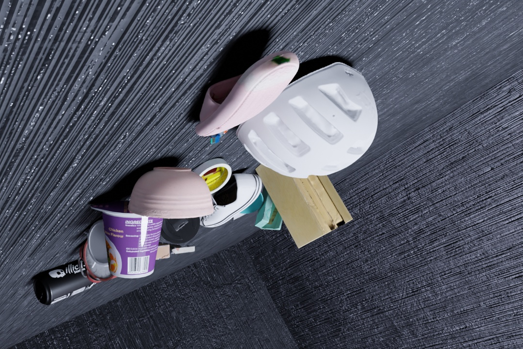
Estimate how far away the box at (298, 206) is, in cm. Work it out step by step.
Edges: (260, 165), (304, 245)
Actual span across the line of sight ≈ 24.3 cm
Span in the image = √((304 - 260)² + (245 - 165)²) = 91 px
Focal length ≈ 440 px
Distance from the camera = focal length · actual span / span in the image = 440 · 24.3 / 91 = 117.5 cm
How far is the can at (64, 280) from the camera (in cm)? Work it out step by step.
Edges: (34, 292), (84, 272)
Actual span across the line of sight ≈ 14.0 cm
Span in the image = √((84 - 34)² + (292 - 272)²) = 54 px
Distance from the camera = focal length · actual span / span in the image = 440 · 14.0 / 54 = 114.1 cm
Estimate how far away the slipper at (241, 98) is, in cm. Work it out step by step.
Edges: (199, 119), (299, 65)
Actual span across the line of sight ≈ 15.2 cm
Span in the image = √((299 - 199)² + (119 - 65)²) = 114 px
Distance from the camera = focal length · actual span / span in the image = 440 · 15.2 / 114 = 58.7 cm
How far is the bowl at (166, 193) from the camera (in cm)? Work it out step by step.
Edges: (128, 204), (213, 204)
Actual span across the line of sight ≈ 15.0 cm
Span in the image = 213 - 128 = 85 px
Distance from the camera = focal length · actual span / span in the image = 440 · 15.0 / 85 = 77.6 cm
